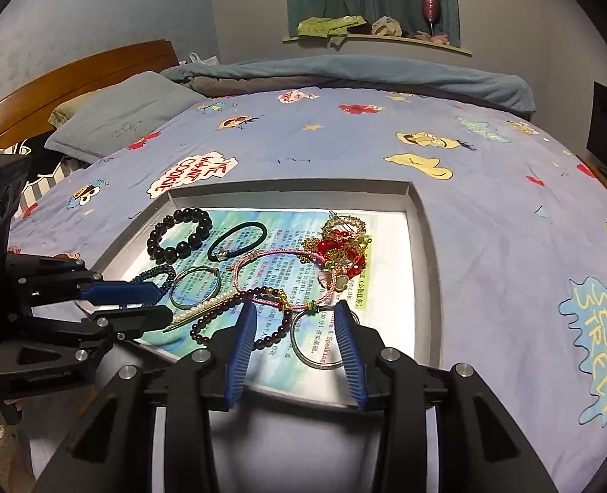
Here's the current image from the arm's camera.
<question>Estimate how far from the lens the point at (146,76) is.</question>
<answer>It's about 0.84 m away.</answer>
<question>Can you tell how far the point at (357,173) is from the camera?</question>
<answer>It's 0.31 m away.</answer>
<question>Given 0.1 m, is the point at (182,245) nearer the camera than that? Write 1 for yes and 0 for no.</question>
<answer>0</answer>
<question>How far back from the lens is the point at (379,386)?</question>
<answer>Roughly 0.07 m from the viewpoint.</answer>
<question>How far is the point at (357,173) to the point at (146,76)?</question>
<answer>Roughly 1.25 m in a straight line.</answer>
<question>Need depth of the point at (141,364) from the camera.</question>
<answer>I'd say 0.14 m.</answer>
